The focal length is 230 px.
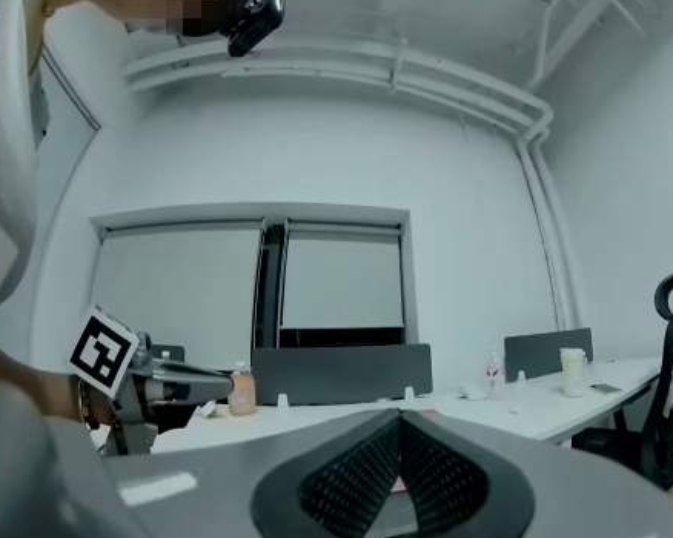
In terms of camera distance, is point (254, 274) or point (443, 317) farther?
point (254, 274)

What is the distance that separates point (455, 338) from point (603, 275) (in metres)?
1.25

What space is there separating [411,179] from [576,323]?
1.53 m

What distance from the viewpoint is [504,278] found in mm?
1160

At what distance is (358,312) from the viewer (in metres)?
1.29

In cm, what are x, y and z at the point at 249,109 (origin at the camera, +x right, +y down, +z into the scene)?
(-67.3, -113.6, 156.1)

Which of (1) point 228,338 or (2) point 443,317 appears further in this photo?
(1) point 228,338

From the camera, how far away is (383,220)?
140.3 centimetres

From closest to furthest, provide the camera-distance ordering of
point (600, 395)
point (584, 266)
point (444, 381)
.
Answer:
1. point (600, 395)
2. point (444, 381)
3. point (584, 266)

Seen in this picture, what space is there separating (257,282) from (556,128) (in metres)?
2.71

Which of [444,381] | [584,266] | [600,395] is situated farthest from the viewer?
[584,266]

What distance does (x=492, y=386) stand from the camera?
669mm

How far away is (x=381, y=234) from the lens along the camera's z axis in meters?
1.44

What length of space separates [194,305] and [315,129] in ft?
4.23

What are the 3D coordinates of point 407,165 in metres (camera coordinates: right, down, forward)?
(0.432, -0.685, 1.404)

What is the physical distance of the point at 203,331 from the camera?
1220 mm

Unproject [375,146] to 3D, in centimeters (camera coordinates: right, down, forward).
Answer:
(22.4, -81.0, 144.8)

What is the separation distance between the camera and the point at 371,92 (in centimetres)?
166.0

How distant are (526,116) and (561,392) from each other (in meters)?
2.06

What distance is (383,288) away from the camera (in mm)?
1343

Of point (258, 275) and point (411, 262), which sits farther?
point (258, 275)

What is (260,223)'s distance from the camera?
1.42 m

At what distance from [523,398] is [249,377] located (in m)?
1.07
